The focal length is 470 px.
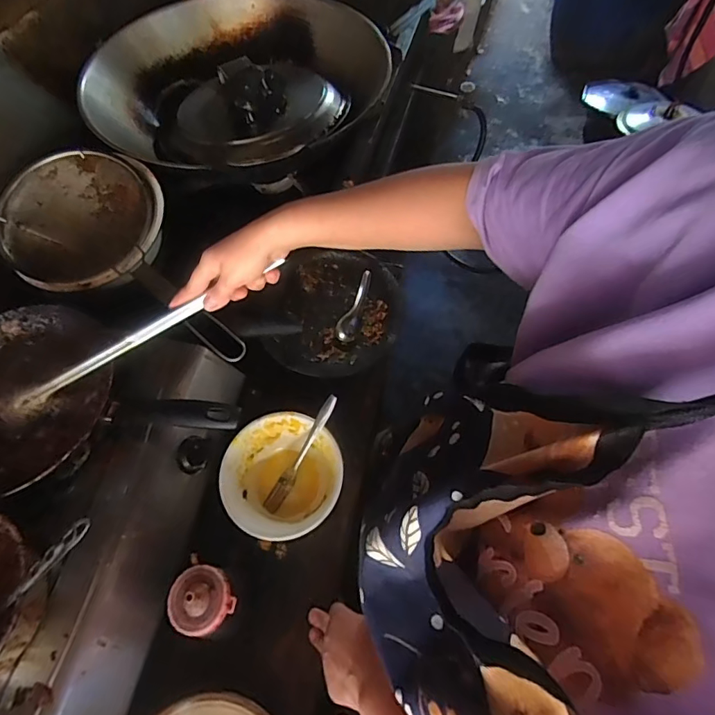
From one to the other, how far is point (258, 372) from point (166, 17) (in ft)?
2.527

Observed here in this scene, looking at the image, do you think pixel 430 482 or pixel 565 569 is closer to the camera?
pixel 565 569

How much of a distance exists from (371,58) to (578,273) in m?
1.033

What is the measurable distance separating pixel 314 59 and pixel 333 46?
0.061 metres

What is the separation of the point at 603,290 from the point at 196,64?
1.047 m

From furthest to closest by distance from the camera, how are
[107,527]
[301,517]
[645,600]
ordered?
[301,517], [107,527], [645,600]

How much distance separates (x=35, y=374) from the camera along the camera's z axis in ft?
1.967

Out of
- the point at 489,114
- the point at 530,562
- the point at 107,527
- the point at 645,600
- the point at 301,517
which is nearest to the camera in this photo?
the point at 645,600

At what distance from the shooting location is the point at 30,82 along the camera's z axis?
2.395 feet

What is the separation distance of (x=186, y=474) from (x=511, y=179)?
21.15 inches

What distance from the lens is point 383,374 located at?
728 millimetres

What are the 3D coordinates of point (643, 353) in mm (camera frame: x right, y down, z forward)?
(136, -5, 238)

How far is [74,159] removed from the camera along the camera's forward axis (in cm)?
74.9

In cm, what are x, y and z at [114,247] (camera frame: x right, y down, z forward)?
(-40.8, -18.6, 74.6)

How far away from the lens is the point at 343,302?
0.802 meters

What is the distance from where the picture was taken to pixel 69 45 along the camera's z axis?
769 millimetres

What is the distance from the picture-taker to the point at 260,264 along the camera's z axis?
46.7 cm

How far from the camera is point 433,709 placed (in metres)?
0.286

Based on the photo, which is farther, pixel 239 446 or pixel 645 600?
pixel 239 446

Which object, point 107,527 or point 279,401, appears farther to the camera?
point 279,401

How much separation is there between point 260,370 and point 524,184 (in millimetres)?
511

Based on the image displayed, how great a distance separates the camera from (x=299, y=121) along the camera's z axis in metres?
0.800

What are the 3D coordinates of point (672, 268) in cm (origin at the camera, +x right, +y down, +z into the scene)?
(15.6, -4.7, 24.1)
